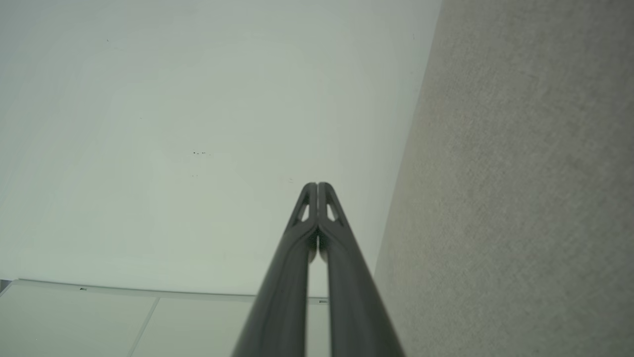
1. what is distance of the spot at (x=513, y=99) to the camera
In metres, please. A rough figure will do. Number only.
0.17
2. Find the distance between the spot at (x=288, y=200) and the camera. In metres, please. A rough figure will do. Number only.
0.77
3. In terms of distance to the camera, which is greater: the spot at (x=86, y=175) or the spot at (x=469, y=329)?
spot at (x=86, y=175)
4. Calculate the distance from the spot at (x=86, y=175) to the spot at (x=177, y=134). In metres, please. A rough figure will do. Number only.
0.39
